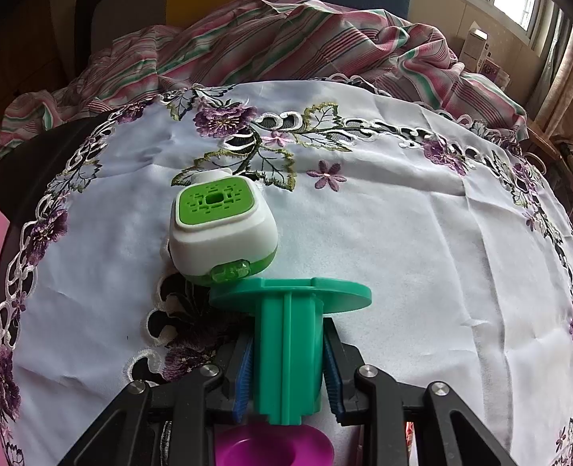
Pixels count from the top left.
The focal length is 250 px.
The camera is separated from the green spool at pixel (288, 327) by 3.5 inches.
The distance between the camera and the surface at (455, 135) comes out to 9.7 inches.
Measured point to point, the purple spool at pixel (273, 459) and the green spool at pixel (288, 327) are 2.4 inches apart.
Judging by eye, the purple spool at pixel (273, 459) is 2.7 inches from the camera.
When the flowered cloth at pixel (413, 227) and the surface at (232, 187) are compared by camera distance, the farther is the flowered cloth at pixel (413, 227).
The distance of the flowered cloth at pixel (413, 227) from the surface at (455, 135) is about 7.7 inches.
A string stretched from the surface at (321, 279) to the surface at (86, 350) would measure 5.6 inches.
